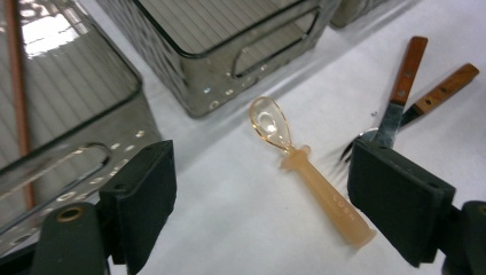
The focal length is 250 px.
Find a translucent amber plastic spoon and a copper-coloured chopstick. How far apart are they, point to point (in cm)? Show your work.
Translucent amber plastic spoon: at (268, 122), depth ≈ 21.1 cm
Copper-coloured chopstick: at (13, 13), depth ≈ 21.2 cm
Offset across the image ≈ 23.7 cm
Depth offset = 21.2 − 21.1 = 0.1 cm
Distance = √(offset across the image² + depth offset²) = √(23.7² + 0.1²) = 23.7 cm
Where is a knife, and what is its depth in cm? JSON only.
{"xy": [389, 127], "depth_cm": 21.5}
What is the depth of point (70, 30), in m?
0.219
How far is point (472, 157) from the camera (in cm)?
22.3
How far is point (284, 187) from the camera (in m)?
0.191
